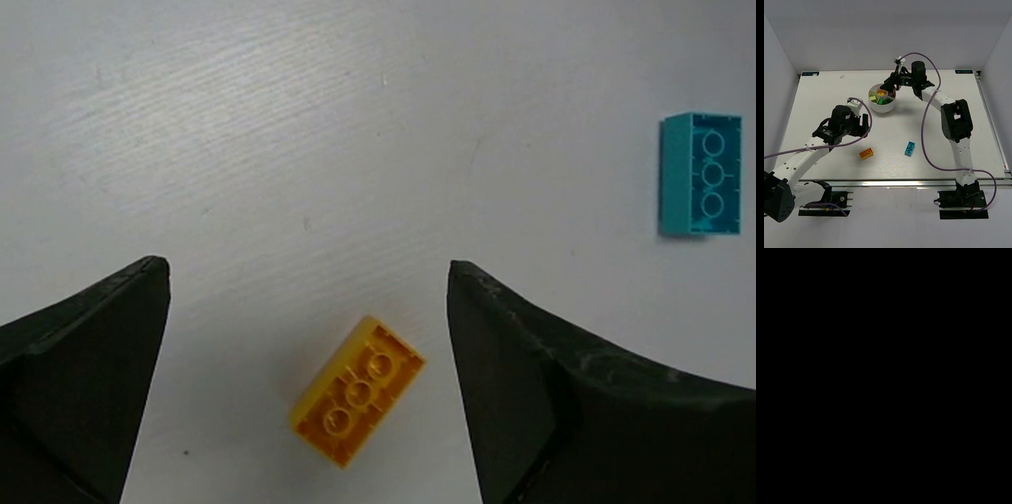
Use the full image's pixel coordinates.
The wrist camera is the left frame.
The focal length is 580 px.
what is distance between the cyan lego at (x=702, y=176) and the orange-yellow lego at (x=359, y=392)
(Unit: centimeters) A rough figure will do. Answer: Approximately 21 centimeters
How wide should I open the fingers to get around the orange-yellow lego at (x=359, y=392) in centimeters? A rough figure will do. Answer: Approximately 4 centimeters
